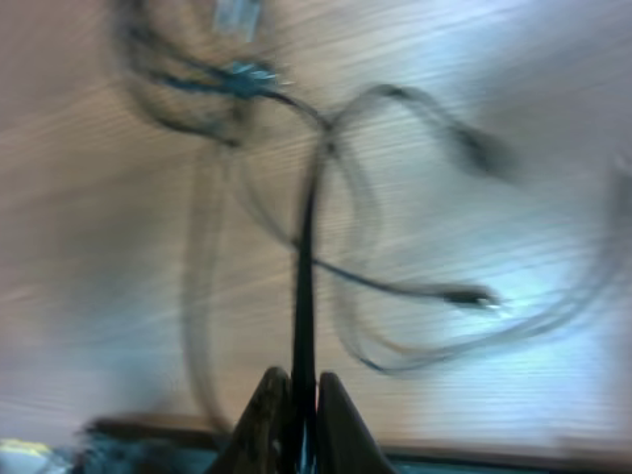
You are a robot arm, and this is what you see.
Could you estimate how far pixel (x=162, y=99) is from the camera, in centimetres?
32.8 cm.
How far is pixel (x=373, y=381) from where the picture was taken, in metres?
0.360 m.
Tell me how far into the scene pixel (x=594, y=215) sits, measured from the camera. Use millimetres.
249 mm.
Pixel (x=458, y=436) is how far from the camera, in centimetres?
35.0 cm.
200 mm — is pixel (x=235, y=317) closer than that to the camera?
No.
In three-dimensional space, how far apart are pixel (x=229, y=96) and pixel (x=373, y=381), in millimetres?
254 mm.
